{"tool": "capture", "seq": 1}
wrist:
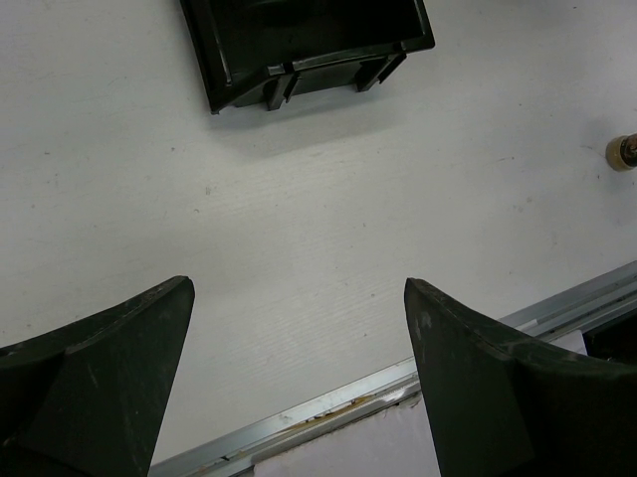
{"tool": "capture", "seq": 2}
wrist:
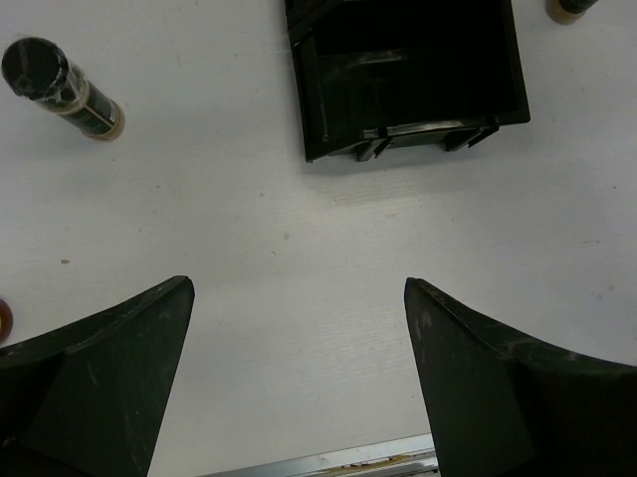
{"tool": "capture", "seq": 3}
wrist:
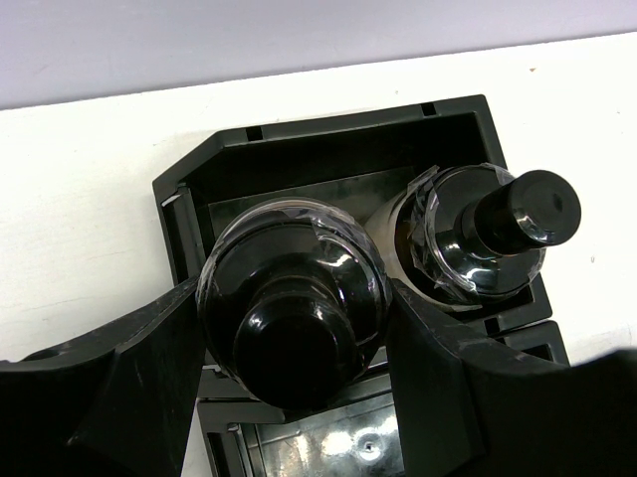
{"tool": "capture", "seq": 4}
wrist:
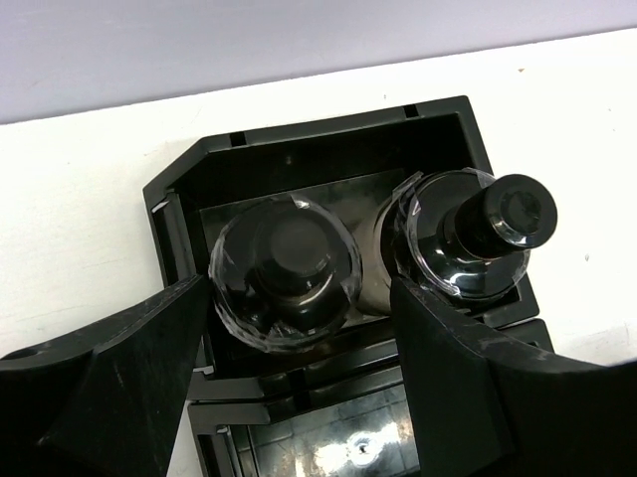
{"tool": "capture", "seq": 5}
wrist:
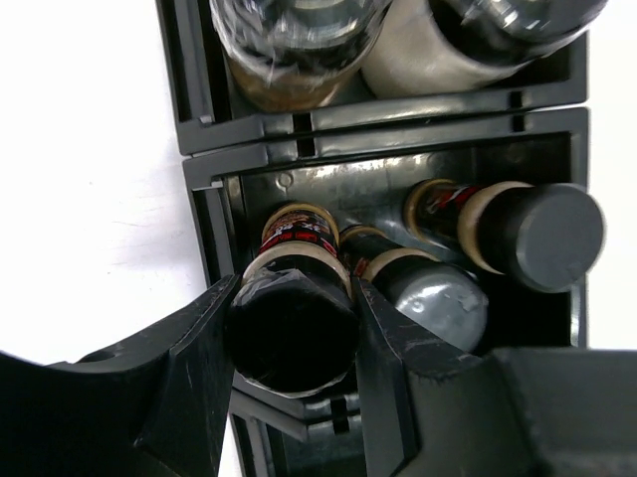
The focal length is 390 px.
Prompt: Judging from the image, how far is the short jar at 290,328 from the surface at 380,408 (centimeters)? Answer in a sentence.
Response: The Euclidean distance from the short jar at 290,328 to the surface at 380,408 measures 3.3 cm.

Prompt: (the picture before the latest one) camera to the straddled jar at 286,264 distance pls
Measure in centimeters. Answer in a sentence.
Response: Measured from the camera, the straddled jar at 286,264 is 13.0 cm away.

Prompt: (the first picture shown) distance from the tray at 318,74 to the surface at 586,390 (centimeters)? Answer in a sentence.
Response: The distance of the tray at 318,74 from the surface at 586,390 is about 30.3 cm.

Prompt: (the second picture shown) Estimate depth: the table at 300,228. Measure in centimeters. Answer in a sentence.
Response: The table at 300,228 has a depth from the camera of 36.8 cm.

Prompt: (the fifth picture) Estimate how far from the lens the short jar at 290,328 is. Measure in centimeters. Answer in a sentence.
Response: In camera coordinates, the short jar at 290,328 has a depth of 10.9 cm.

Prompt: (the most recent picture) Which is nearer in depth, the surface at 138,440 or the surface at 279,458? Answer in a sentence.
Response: Of the surface at 138,440 and the surface at 279,458, the camera is closer to the surface at 138,440.

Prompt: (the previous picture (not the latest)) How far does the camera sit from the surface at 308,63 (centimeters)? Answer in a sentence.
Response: The scene depth at the surface at 308,63 is 27.3 cm.

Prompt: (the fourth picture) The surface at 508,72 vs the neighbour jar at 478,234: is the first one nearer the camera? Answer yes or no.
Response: No.

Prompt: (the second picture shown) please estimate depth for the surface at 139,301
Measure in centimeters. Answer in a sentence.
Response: Relative to the camera, the surface at 139,301 sits at a depth of 11.4 cm.

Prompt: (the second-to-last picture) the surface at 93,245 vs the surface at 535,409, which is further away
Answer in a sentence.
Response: Between the surface at 93,245 and the surface at 535,409, the one lying at greater depth is the surface at 93,245.

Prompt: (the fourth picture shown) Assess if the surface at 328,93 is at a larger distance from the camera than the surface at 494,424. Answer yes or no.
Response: Yes.

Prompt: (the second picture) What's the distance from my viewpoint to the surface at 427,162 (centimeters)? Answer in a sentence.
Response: Measured from the camera, the surface at 427,162 is 38.3 cm away.

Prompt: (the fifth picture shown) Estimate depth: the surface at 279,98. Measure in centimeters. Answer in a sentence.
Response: The distance from the camera to the surface at 279,98 is 15.8 cm.

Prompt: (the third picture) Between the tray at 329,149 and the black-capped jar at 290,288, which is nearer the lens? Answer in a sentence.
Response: Looking at the black-capped jar at 290,288 and the tray at 329,149, what sits nearer the lens is the black-capped jar.

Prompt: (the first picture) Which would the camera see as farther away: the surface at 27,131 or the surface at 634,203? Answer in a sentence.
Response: Between the surface at 27,131 and the surface at 634,203, the object deeper in the scene is the surface at 634,203.

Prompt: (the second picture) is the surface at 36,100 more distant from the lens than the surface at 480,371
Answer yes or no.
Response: Yes.

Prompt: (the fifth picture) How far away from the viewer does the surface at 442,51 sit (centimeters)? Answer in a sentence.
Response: The range from the camera to the surface at 442,51 is 14.5 cm.

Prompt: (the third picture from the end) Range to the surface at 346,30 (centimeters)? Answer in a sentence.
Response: The depth of the surface at 346,30 is 25.1 cm.

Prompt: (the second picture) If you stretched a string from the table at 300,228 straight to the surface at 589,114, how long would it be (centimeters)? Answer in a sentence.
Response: The distance of the table at 300,228 from the surface at 589,114 is about 32.4 cm.

